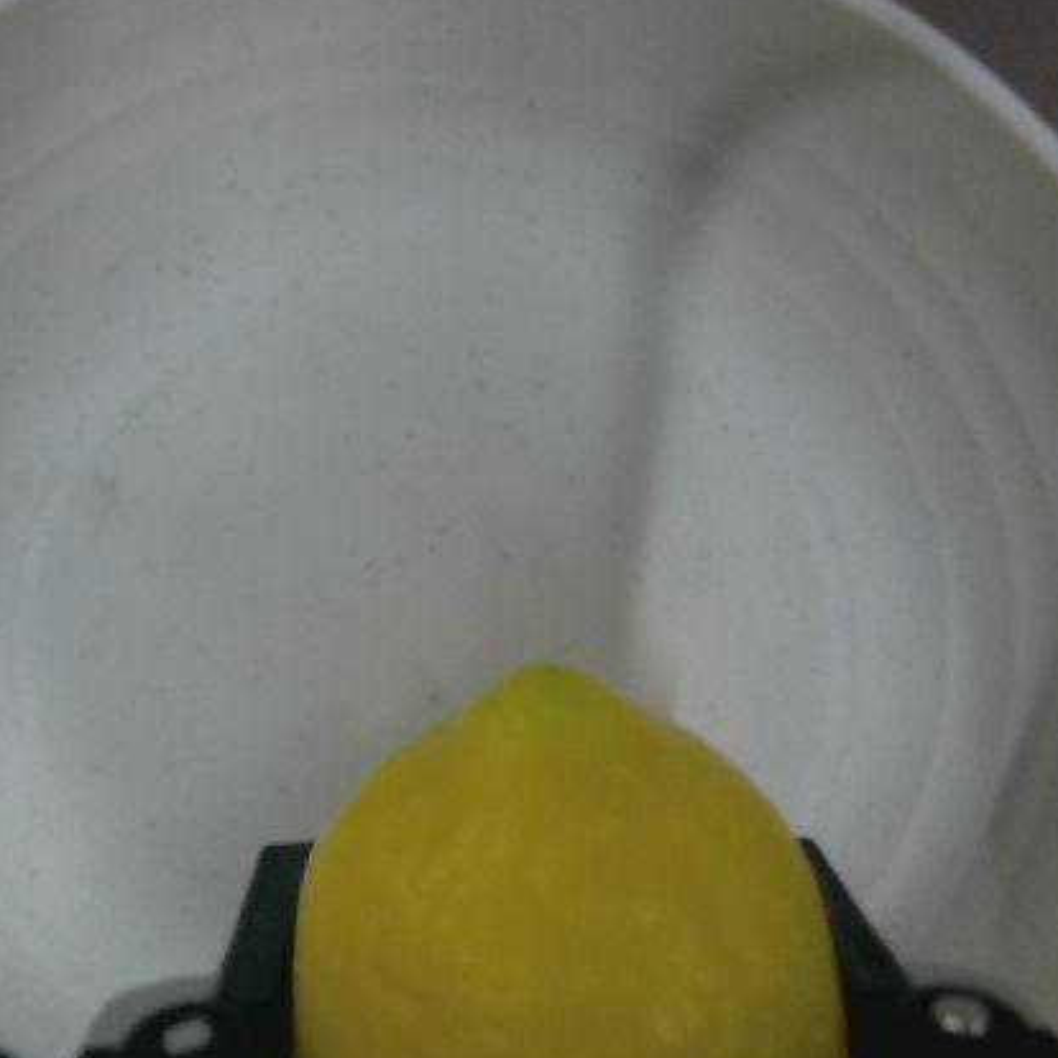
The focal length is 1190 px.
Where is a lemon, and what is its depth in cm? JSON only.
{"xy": [553, 898], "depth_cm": 10.3}
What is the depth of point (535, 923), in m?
0.10
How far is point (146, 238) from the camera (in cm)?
15.0
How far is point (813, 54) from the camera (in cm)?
13.1
